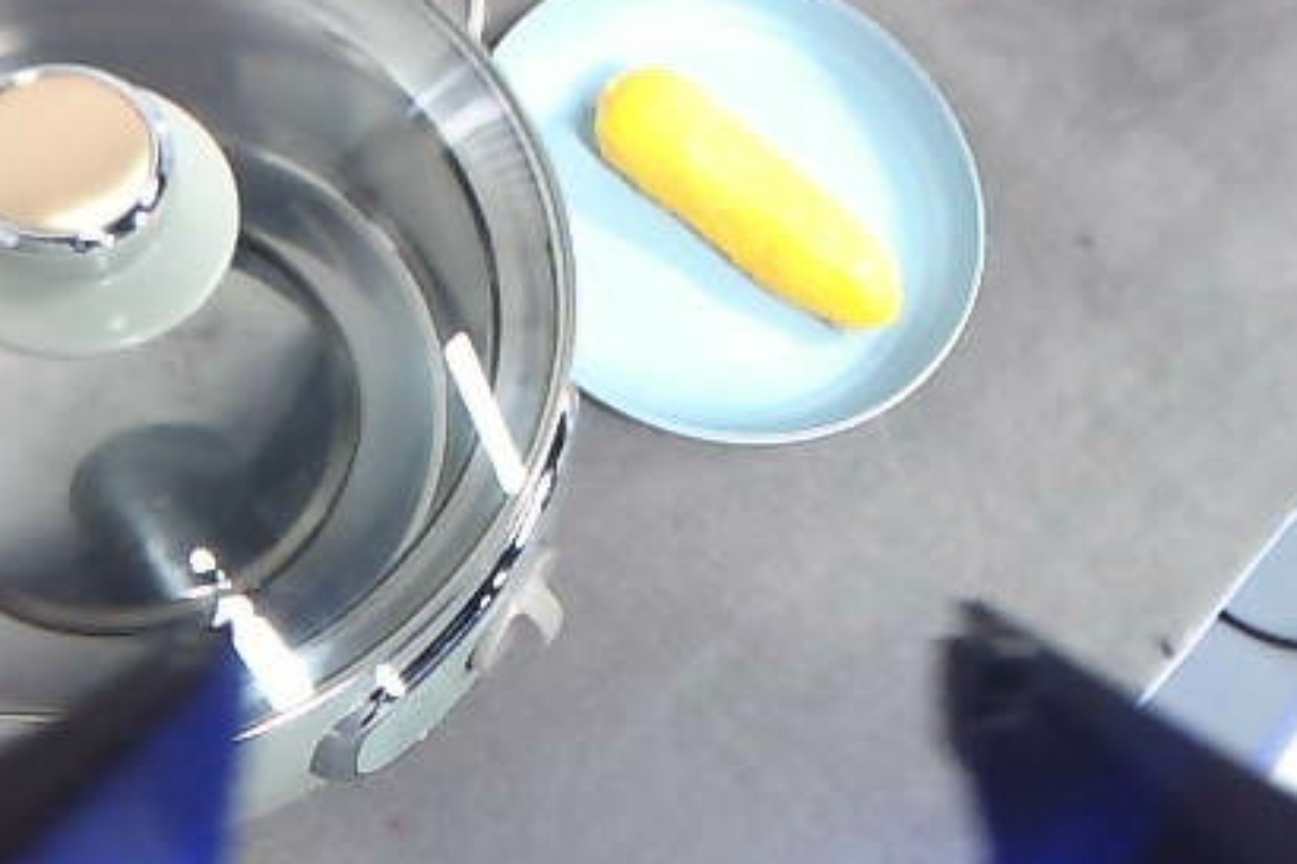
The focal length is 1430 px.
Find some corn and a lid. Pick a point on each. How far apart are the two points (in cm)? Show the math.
Corn: at (751, 197), depth ≈ 51.4 cm
Lid: at (55, 286), depth ≈ 31.6 cm
Gap in the image plane ≈ 17.9 cm
Depth gap = 51.4 − 31.6 = 19.8 cm
Distance = √(gap in the image plane² + depth gap²) = √(17.9² + 19.8²) = 26.7 cm
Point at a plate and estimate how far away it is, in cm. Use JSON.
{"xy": [656, 349], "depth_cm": 51.8}
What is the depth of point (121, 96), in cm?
31.4
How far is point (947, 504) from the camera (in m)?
0.52
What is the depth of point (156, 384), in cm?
44.9
